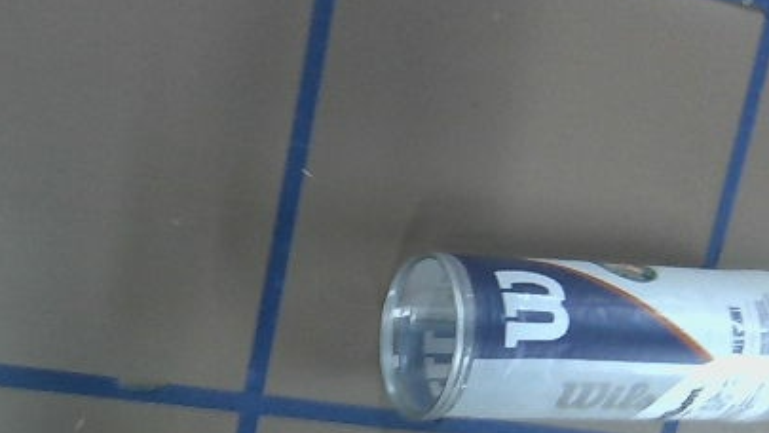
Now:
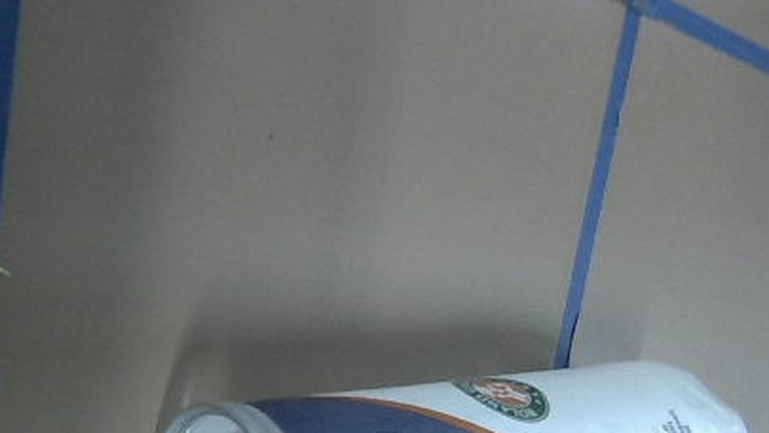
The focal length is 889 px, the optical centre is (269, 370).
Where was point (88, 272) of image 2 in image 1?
[355, 179]
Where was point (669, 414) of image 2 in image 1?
[763, 296]
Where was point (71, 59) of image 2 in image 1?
[353, 57]
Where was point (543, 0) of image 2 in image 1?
[686, 13]
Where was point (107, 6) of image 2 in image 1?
[375, 28]
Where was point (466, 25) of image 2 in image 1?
[620, 32]
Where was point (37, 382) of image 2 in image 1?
[322, 241]
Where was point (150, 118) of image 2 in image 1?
[397, 91]
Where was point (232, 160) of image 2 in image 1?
[447, 117]
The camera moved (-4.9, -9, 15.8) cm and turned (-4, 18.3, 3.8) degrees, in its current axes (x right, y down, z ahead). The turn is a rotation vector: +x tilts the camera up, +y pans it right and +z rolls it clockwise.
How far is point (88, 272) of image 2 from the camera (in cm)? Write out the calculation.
In image 1: (355, 179)
Lens distortion: small
Corrected for the turn = (355, 179) rotated by (4, -18.3, -3.8) degrees = (51, 111)
Shift in y = 111 - 272 = -161 px
Pixels from centre = 111 - 370 = -259 px
Depth = (focal length × move down - pixels from centre × move ahead) / shift = (889 × (-9) - (-259) × 15.8) / (-161) = (-8001 - (-4092.2)) / (-161) = -3908.8 / (-161) = 24.3 cm
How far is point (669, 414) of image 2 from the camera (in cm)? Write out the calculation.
In image 1: (763, 296)
Lens distortion: small
Corrected for the turn = (763, 296) rotated by (4, -18.3, -3.8) degrees = (434, 224)
Shift in x = 434 - 669 = -235 px
Pixels from centre = 434 - 269 = 165 px
Depth = (focal length × move right - pixels from centre × move ahead) / shift = (889 × (-4.9) - 165 × 15.8) / (-235) = (-4356.1 - 2607) / (-235) = -6963.1 / (-235) = 29.6 cm
